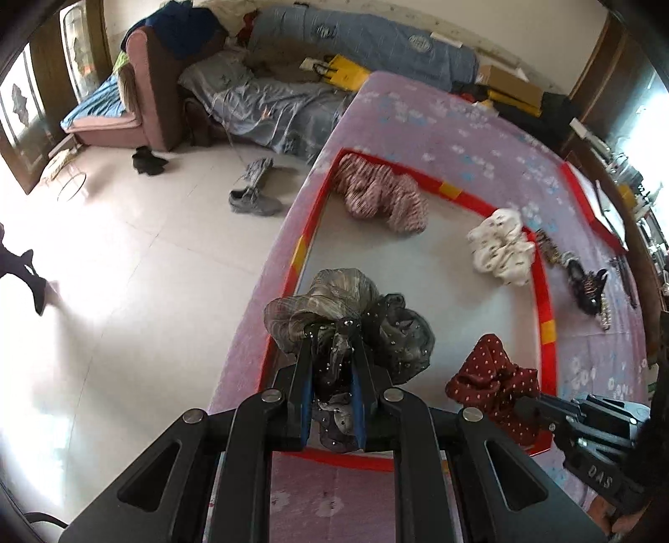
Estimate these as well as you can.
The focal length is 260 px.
Depth check: which is nearer the camera, the point at x=274, y=232 or the point at x=212, y=448?
a: the point at x=212, y=448
b: the point at x=274, y=232

a

When you look at this photo, can you tell me which of the two, the point at x=280, y=404 or the point at x=313, y=98, is positioned farther away from the camera that took it?
a: the point at x=280, y=404
b: the point at x=313, y=98

b

Looking at this photo, what's the depth of the point at x=155, y=223?
a: 1.087 m
b: 0.630 m
c: 0.365 m

a

